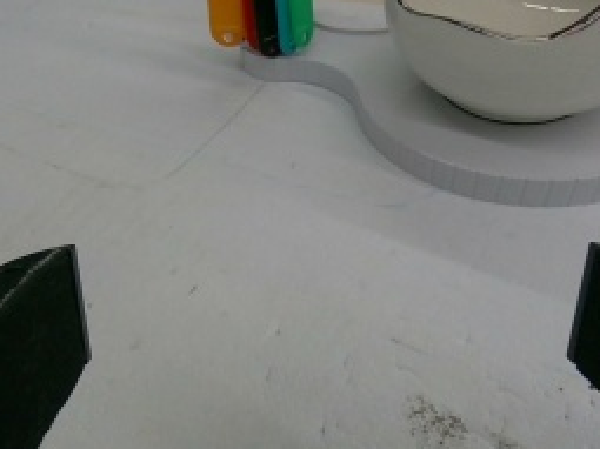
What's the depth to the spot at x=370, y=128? ~26.9 centimetres
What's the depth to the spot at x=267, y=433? ~16.8 centimetres
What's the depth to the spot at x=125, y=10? ~43.1 centimetres
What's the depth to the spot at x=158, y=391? ~18.2 centimetres
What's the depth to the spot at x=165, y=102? ~32.1 centimetres
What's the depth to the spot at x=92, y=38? ~40.0 centimetres
